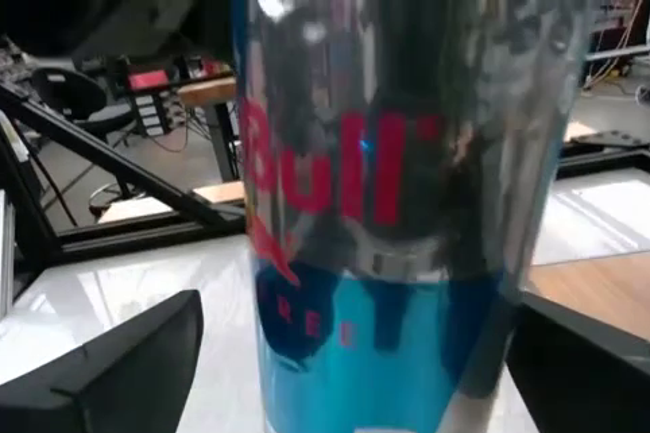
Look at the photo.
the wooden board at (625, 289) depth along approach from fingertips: 146mm
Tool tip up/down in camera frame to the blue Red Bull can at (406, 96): Up
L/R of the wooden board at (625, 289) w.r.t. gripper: Right
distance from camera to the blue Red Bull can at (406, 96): 57mm
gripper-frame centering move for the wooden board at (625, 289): Right: 188mm, then down: 67mm
